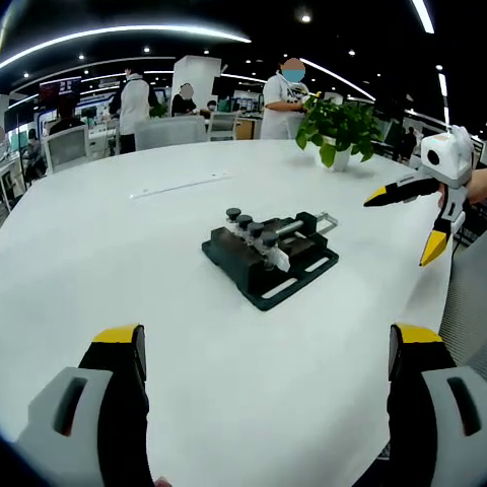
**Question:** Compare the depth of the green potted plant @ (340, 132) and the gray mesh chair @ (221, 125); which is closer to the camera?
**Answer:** the green potted plant

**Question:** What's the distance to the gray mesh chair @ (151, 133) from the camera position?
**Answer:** about 104.5 centimetres

